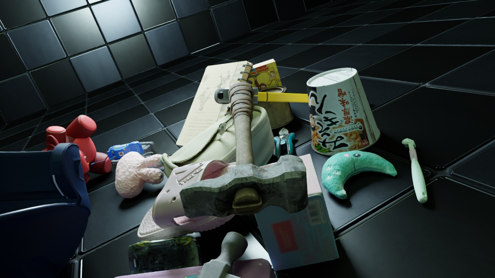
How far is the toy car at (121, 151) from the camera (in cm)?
76.1
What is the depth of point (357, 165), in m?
0.510
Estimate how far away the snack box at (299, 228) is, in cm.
42.7
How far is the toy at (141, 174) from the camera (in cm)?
71.9
